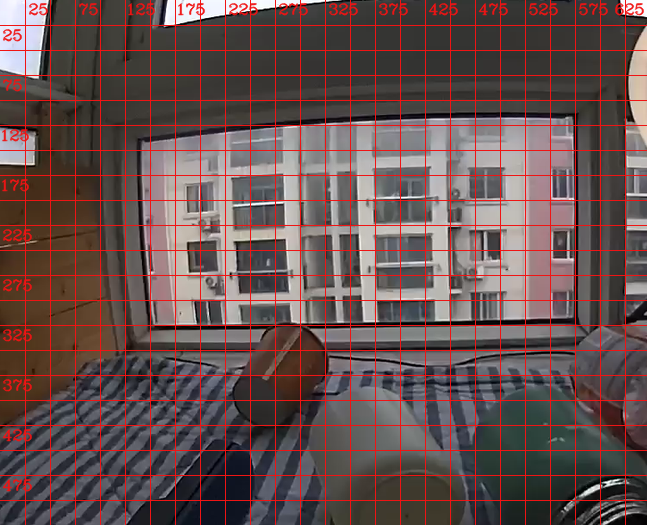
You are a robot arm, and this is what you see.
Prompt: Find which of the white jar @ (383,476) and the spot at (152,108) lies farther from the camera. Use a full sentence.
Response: Seen from the camera, of the white jar @ (383,476) and the spot at (152,108) the further one is the spot at (152,108).

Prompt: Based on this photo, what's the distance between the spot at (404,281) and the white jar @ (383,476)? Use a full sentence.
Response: Going straight from the spot at (404,281) to the white jar @ (383,476) covers 19.5 in.

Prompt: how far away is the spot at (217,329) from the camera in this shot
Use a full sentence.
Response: Looking through the camera, the spot at (217,329) is about 31.0 in away.

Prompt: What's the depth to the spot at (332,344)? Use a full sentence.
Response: The estimated depth of the spot at (332,344) from the camera is 27.2 in.

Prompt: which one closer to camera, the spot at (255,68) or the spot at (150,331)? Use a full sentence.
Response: Between the spot at (150,331) and the spot at (255,68), the nearer to the camera turns out to be the spot at (255,68).

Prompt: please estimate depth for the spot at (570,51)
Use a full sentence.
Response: From the look of it, the spot at (570,51) is 22.5 in from the camera.

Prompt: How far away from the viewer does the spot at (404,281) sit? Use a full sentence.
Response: From the look of it, the spot at (404,281) is 28.4 in from the camera.

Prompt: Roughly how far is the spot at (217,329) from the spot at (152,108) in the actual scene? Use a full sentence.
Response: The real-world distance between the spot at (217,329) and the spot at (152,108) is approximately 13.1 in.

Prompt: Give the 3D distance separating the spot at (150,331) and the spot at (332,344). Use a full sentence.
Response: The direct distance between the spot at (150,331) and the spot at (332,344) works out to 11.6 in.

